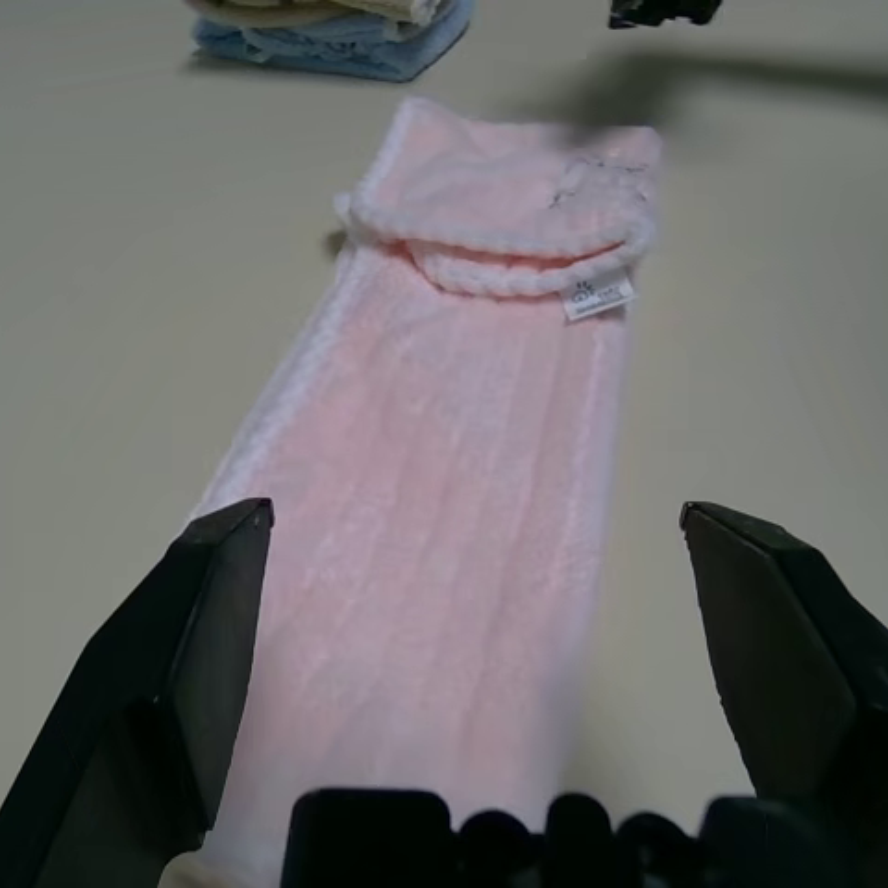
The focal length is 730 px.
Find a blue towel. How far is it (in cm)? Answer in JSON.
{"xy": [357, 45], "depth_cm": 45.1}
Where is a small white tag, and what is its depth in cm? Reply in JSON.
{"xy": [600, 295], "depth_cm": 27.9}
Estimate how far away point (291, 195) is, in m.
0.364
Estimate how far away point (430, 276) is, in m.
0.293
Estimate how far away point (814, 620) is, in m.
0.082
